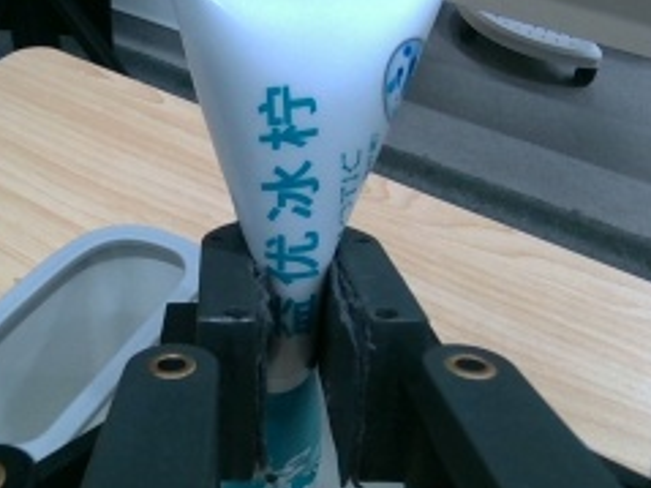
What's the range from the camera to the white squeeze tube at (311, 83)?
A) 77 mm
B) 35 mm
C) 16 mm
A
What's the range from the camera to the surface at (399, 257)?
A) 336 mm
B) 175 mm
A
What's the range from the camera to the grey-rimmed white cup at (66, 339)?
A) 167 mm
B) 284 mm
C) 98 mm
A
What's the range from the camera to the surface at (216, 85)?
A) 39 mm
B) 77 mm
B
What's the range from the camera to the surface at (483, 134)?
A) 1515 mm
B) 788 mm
A
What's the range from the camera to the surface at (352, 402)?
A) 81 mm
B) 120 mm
A
